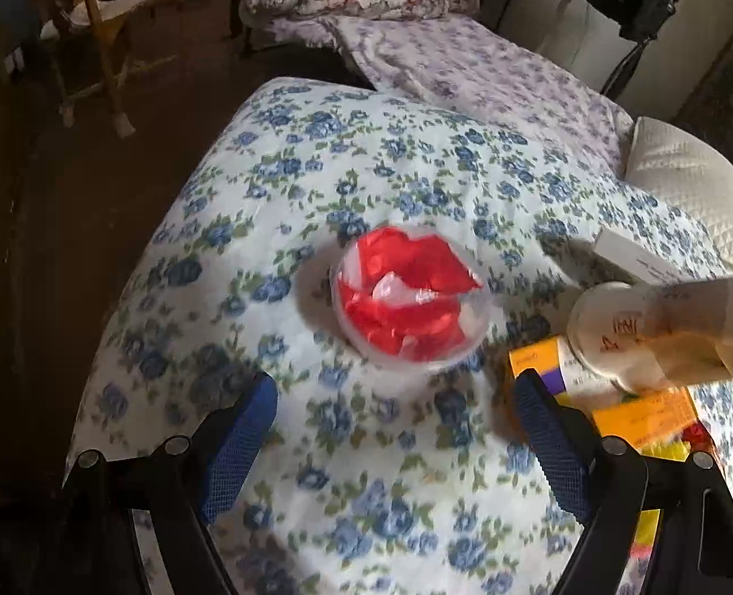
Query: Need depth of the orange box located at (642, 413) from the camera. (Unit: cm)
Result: about 9.8 centimetres
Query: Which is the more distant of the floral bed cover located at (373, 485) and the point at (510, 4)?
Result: the point at (510, 4)
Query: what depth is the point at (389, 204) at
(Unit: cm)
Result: about 17.2 centimetres
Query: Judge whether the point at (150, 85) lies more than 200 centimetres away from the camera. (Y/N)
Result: N
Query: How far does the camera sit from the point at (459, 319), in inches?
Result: about 4.6 inches
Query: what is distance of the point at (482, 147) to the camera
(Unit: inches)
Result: about 8.2 inches
